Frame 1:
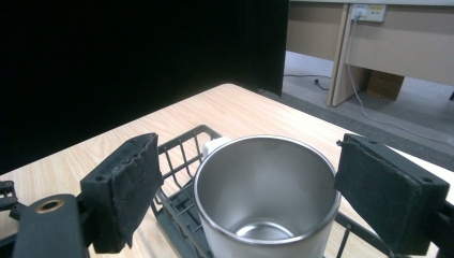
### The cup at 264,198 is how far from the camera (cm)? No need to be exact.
about 20 centimetres

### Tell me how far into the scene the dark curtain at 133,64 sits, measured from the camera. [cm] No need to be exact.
about 86 centimetres

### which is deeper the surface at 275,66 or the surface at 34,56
the surface at 275,66

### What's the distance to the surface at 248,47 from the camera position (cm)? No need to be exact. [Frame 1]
about 131 centimetres

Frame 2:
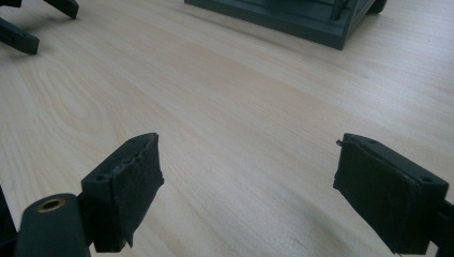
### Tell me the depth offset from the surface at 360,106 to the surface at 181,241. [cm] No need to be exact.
about -5 centimetres

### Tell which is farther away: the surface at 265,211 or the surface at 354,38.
the surface at 354,38

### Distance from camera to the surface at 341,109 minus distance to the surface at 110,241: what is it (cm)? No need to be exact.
about 10 centimetres

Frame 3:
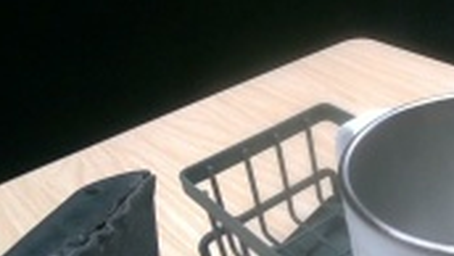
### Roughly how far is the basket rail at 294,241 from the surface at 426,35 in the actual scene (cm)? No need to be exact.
about 131 centimetres

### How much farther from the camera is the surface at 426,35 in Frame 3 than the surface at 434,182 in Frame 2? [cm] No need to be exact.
142 centimetres

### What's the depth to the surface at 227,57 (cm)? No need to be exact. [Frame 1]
about 120 centimetres

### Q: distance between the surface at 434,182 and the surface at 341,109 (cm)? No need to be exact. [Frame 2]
about 11 centimetres

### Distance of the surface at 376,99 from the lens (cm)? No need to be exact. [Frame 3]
about 52 centimetres

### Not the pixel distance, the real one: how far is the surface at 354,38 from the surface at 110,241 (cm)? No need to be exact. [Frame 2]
about 25 centimetres

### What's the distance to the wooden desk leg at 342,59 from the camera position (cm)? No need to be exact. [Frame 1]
about 148 centimetres

